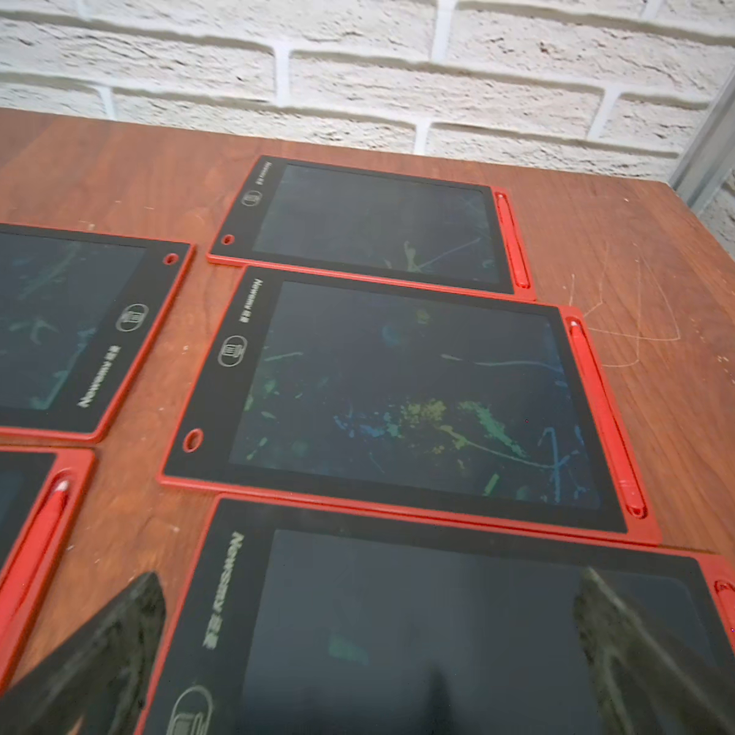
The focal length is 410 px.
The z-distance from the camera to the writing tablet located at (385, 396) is 0.209 metres.
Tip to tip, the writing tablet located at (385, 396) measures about 0.218 metres.
